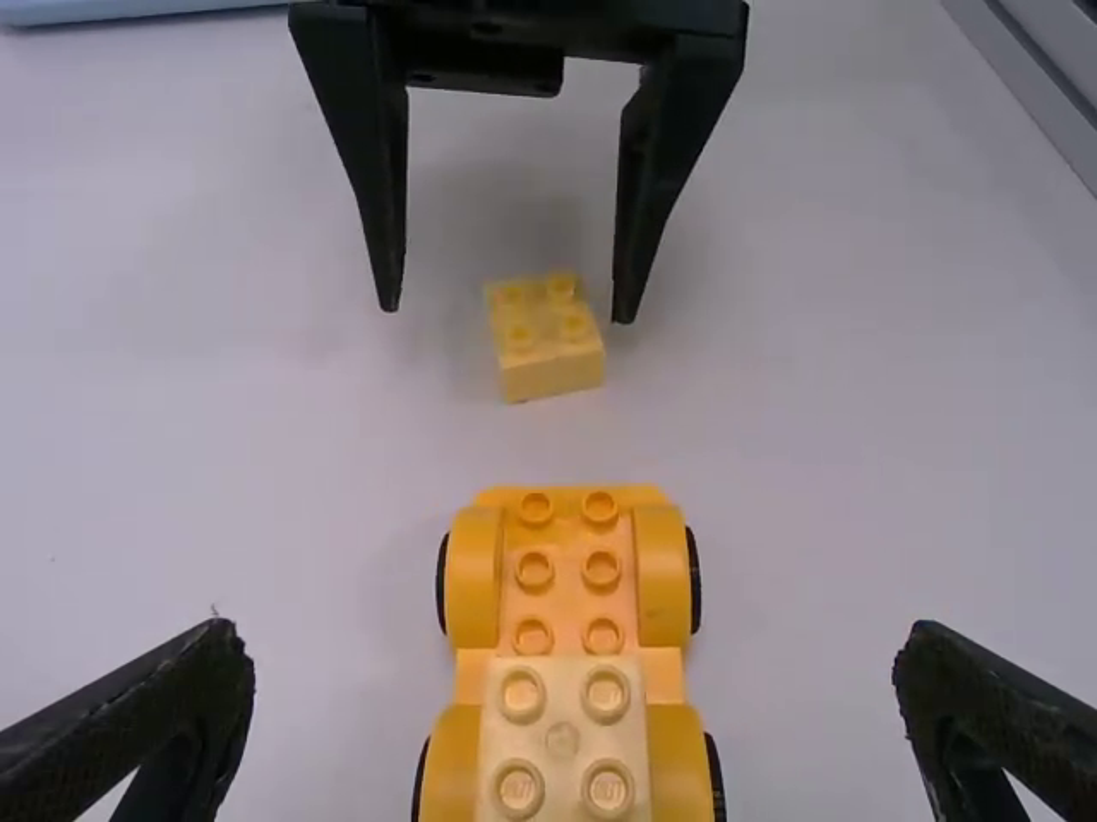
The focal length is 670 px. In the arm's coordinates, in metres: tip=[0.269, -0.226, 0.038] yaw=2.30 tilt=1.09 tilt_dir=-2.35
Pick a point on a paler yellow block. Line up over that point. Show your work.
Paler yellow block: at (563, 738)
Spot straight below the gripper: (588, 717)
Error right in the picture: about -0.005 m
Error up in the picture: about -0.004 m
Picture right, in the arm's axes = (cos(yaw), sin(yaw)) = (cos(2.30), sin(2.30)) = (-0.666, 0.746)
Picture up, in the arm's axes = (-sin(yaw), cos(yaw)) = (-0.746, -0.666)
Move = error right * picture right + error up * picture up = -0.005 * (-0.666, 0.746) + (-0.004) * (-0.746, -0.666) = (0.006, -0.001) m
Goal = tip + move = (0.269, -0.226) + (0.006, -0.001) = (0.275, -0.227) m
Length of the move = sqrt(0.006^2 + (-0.001)^2) = 0.006 m
Already lined up (within 0.02 m)? 0.006 < 0.02, so yes
